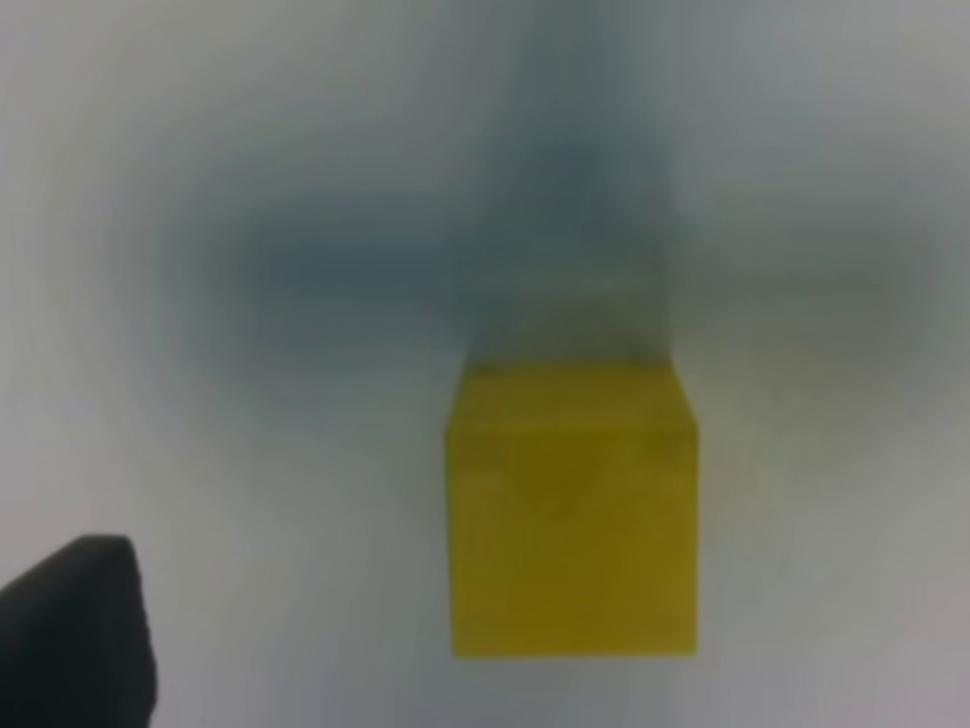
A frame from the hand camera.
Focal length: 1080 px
Looking down the gripper's axis, how far ahead of the tips is the small matte yellow cube near (572, 459)? Measure in mm. Answer in JSON. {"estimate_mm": 50}
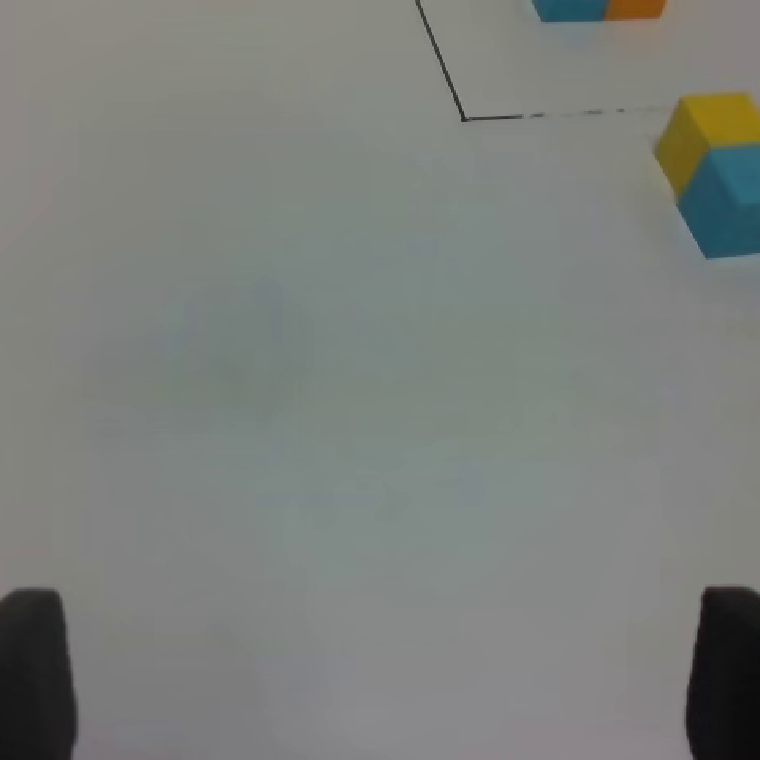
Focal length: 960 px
Looking down the gripper's axis, how far ahead of the tips is the small matte yellow cube near (724, 119)? Measure in mm. Answer in JSON. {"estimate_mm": 401}
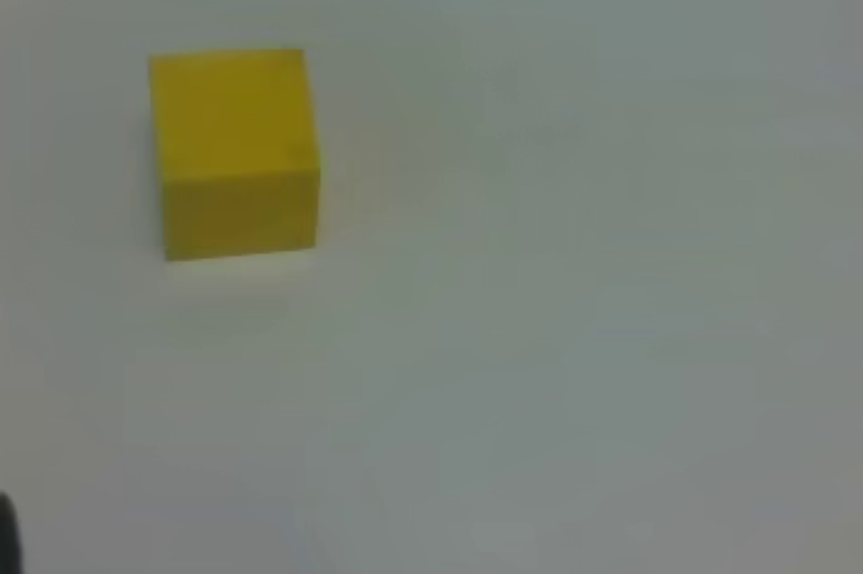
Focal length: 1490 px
Looking down the gripper's axis, how far ahead of the tips is the small matte yellow cube near (233, 112)? Measure in mm. Answer in JSON. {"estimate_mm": 244}
